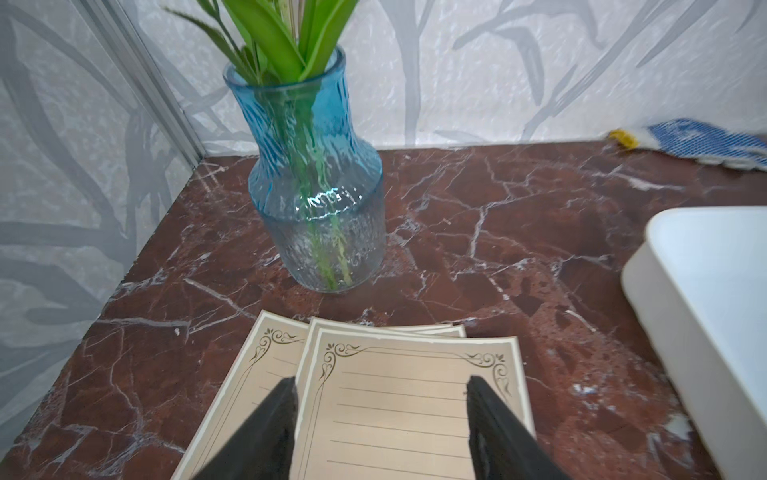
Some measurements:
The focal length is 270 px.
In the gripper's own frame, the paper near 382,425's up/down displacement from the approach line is 136 mm down.
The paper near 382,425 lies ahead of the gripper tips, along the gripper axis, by 67 mm.
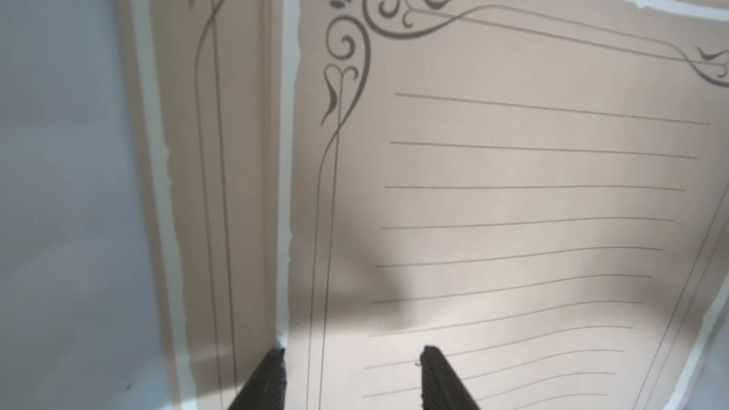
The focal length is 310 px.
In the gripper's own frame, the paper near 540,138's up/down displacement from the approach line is 56 mm up.
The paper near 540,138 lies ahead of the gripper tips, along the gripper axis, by 32 mm.
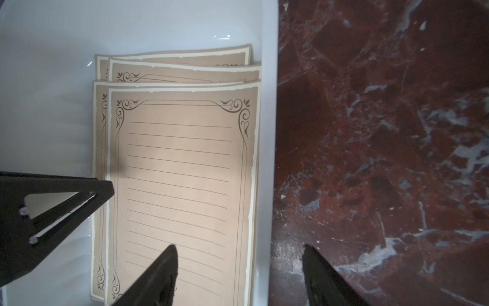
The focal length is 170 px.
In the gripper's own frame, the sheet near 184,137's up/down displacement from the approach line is 23 mm up.
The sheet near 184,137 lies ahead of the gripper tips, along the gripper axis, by 102 mm.
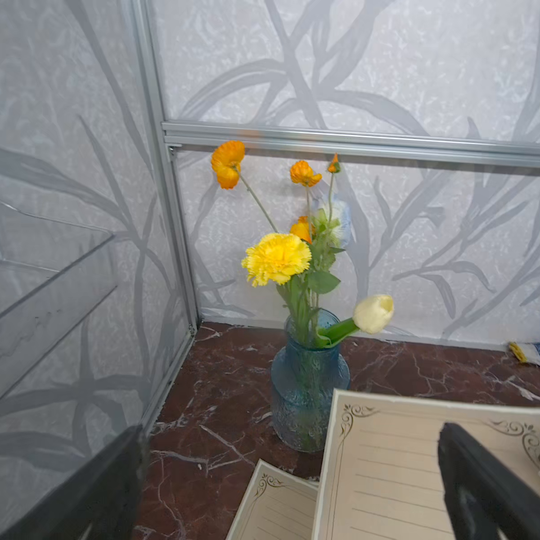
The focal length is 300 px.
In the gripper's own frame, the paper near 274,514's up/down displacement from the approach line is 371 mm down.
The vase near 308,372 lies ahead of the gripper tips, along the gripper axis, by 246 mm.
